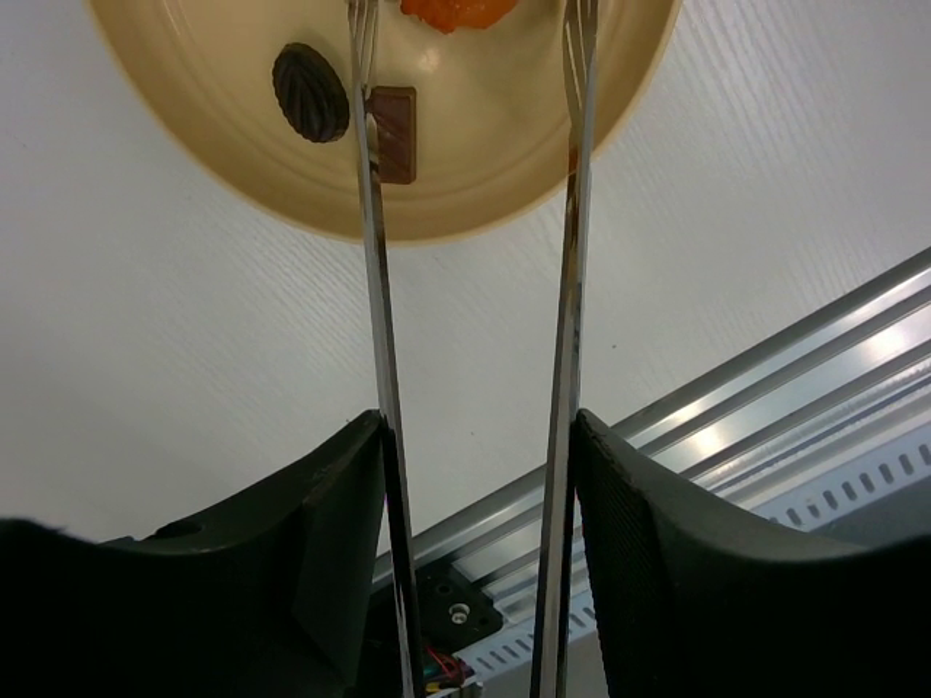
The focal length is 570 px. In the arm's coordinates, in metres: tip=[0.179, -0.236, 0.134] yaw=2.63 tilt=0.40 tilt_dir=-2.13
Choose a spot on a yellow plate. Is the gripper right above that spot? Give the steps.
Yellow plate: at (198, 57)
Going straight down, the gripper lands at: (473, 268)
Gap right in the picture ~ -0.101 m
Gap up in the picture ~ 0.089 m
Picture right, in the arm's axes = (cos(yaw), sin(yaw)) = (cos(2.63), sin(2.63)) = (-0.872, 0.490)
Picture up, in the arm's axes = (-sin(yaw), cos(yaw)) = (-0.490, -0.872)
Move = gap right * picture right + gap up * picture up = -0.101 * (-0.872, 0.490) + 0.089 * (-0.490, -0.872) = (0.044, -0.127) m
Goal = tip + move = (0.179, -0.236) + (0.044, -0.127) = (0.223, -0.363) m
Distance to move = sqrt(0.044**2 + (-0.127)**2) = 0.134 m
Lined up (within 0.02 m)? 0.134 >= 0.02, so no
